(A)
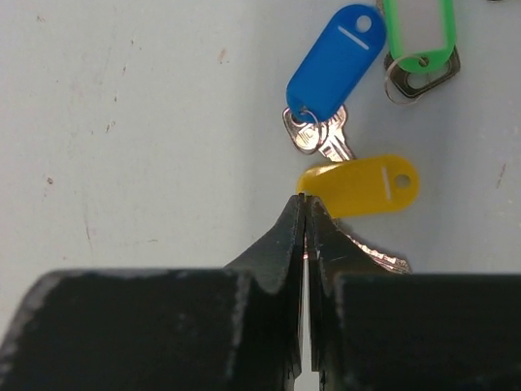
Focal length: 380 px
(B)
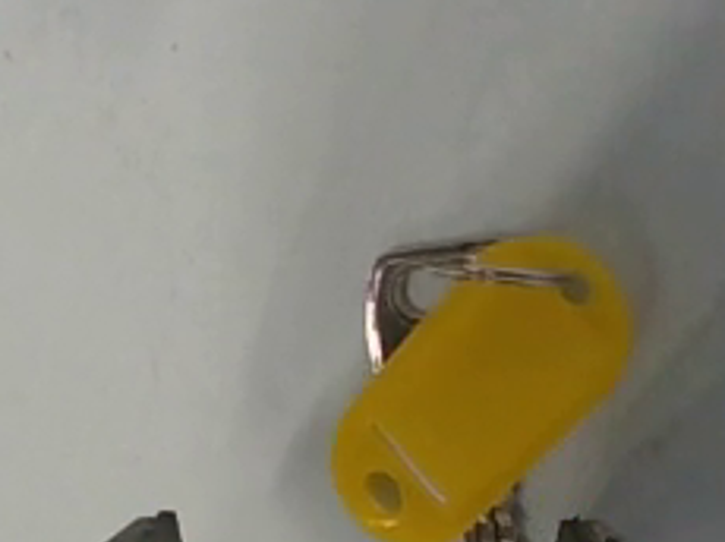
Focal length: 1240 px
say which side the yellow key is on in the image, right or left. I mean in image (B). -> Right.
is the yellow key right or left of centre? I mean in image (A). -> Right.
